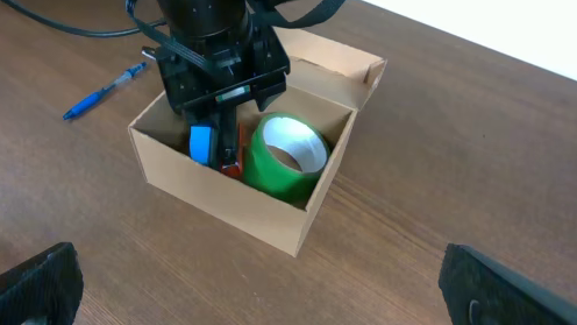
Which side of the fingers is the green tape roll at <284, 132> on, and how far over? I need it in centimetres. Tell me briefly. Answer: Just about 2.1 cm right.
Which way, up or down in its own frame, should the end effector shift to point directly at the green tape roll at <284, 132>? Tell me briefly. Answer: It's down in the gripper's frame.
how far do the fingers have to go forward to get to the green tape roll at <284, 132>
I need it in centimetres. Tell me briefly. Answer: 32.3 cm more.
